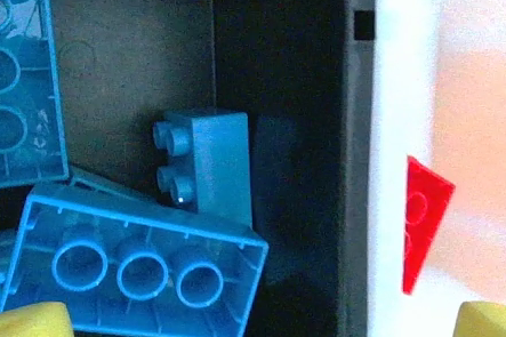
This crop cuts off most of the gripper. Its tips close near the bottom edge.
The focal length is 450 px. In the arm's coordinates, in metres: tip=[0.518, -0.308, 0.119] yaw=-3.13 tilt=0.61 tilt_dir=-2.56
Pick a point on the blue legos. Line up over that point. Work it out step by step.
Blue legos: at (135, 274)
Spot straight below the gripper: (194, 267)
Gap right in the image ≈ -0.014 m
Gap up in the image ≈ -0.002 m
Image right, in the arm's axes = (cos(yaw), sin(yaw)) = (cos(-3.13), sin(-3.13)) = (-1.000, -0.012)
Image up, in the arm's axes = (-sin(yaw), cos(yaw)) = (0.012, -1.000)
Move = gap right · image right + gap up · image up = -0.014 · (-1.000, -0.012) + (-0.002) · (0.012, -1.000) = (0.014, 0.002) m
Goal = tip + move = (0.518, -0.308) + (0.014, 0.002) = (0.532, -0.306) m
Length of the move = √(0.014² + 0.002²) = 0.014 m
Lined up before the move (within 0.02 m)? 0.014 < 0.02, so yes
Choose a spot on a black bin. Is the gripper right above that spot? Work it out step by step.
Black bin: at (358, 167)
Spot straight below the gripper: (194, 267)
Gap right in the image ≈ 0.035 m
Gap up in the image ≈ 0.029 m
Image right, in the arm's axes = (cos(yaw), sin(yaw)) = (cos(-3.13), sin(-3.13)) = (-1.000, -0.012)
Image up, in the arm's axes = (-sin(yaw), cos(yaw)) = (0.012, -1.000)
Move = gap right · image right + gap up · image up = 0.035 · (-1.000, -0.012) + 0.029 · (0.012, -1.000) = (-0.035, -0.029) m
Goal = tip + move = (0.518, -0.308) + (-0.035, -0.029) = (0.483, -0.337) m
Length of the move = √((-0.035)² + (-0.029)²) = 0.045 m
Lined up (within 0.02 m)? 0.045 ≥ 0.02, so no
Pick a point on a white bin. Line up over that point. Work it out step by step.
White bin: at (495, 17)
Spot straight below the gripper: (194, 267)
Gap right in the image ≈ 0.154 m
Gap up in the image ≈ 0.081 m
Image right, in the arm's axes = (cos(yaw), sin(yaw)) = (cos(-3.13), sin(-3.13)) = (-1.000, -0.012)
Image up, in the arm's axes = (-sin(yaw), cos(yaw)) = (0.012, -1.000)
Move = gap right · image right + gap up · image up = 0.154 · (-1.000, -0.012) + 0.081 · (0.012, -1.000) = (-0.153, -0.083) m
Goal = tip + move = (0.518, -0.308) + (-0.153, -0.083) = (0.365, -0.391) m
Length of the move = √((-0.153)² + (-0.083)²) = 0.174 m
Lined up before the move (within 0.02 m)? 0.174 ≥ 0.02, so no
